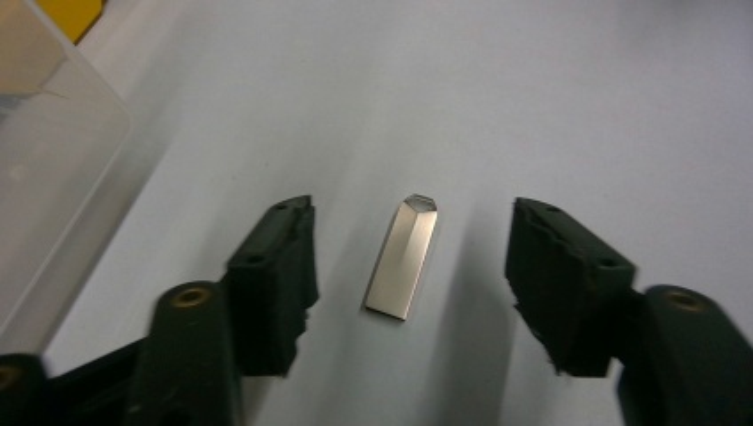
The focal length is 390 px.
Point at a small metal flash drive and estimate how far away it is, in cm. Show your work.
Position in the image: (402, 254)
Edges: (383, 312), (422, 196)
Size in pixels = √((422 - 383)² + (312 - 196)²) = 122 px
True size ≈ 3.9 cm
Depth = focal length × true size / size in pixels = 390 × 3.9 / 122 = 12.5 cm
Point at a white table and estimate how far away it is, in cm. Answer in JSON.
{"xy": [551, 98], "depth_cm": 14.2}
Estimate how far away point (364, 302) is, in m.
0.113
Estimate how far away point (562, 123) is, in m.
0.138
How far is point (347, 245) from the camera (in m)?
0.121
